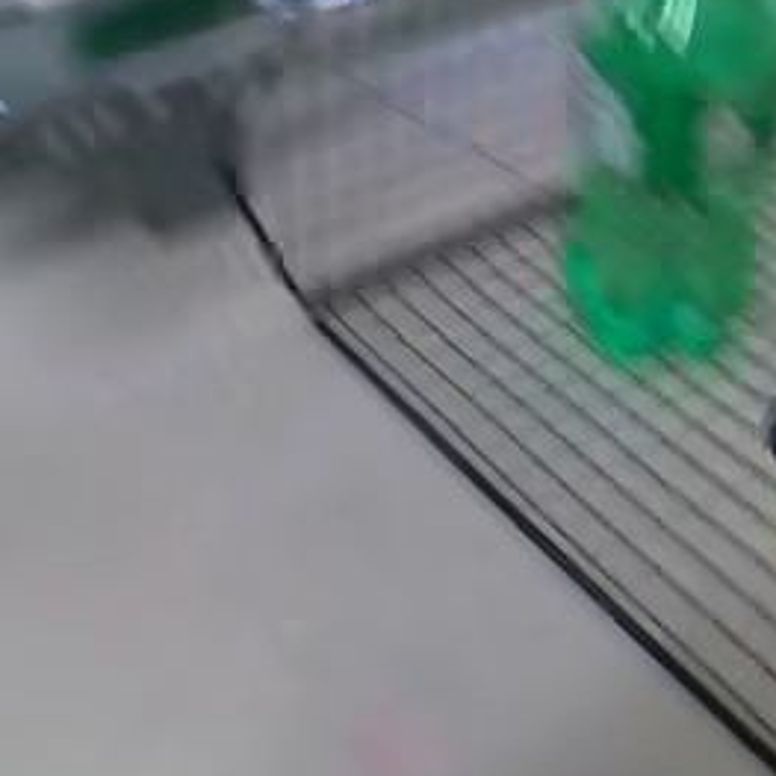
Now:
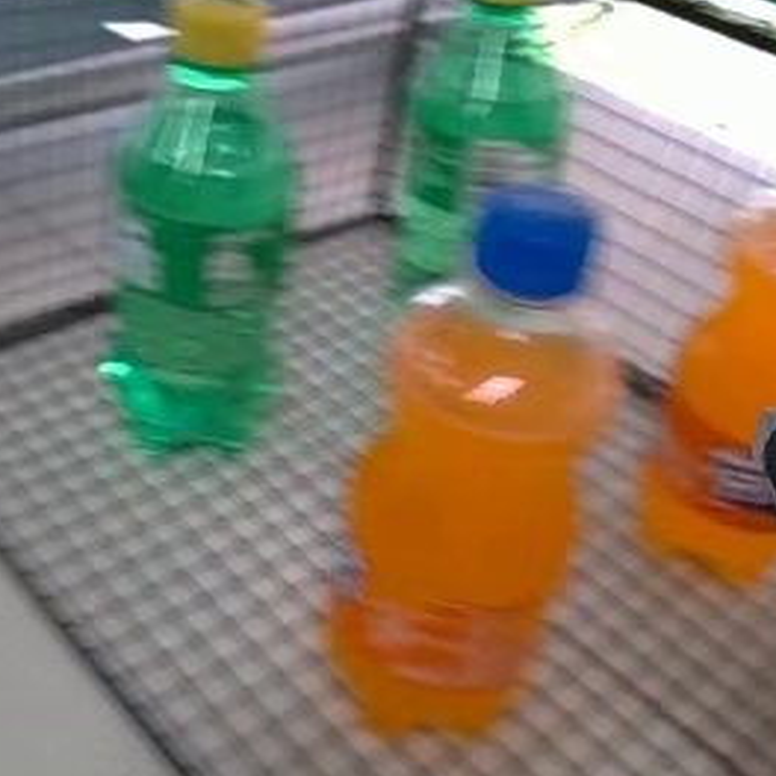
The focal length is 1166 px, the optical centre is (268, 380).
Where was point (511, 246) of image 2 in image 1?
out of view
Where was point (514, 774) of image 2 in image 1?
out of view
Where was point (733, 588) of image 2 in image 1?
out of view
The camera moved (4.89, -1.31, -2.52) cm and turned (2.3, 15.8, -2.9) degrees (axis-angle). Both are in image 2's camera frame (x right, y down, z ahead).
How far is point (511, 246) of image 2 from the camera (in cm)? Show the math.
Match in image 1: out of view, so can't triangulate
Estimated depth ≈ 26.6 cm
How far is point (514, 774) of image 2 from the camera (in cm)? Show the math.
Match in image 1: out of view, so can't triangulate
Estimated depth ≈ 31.9 cm
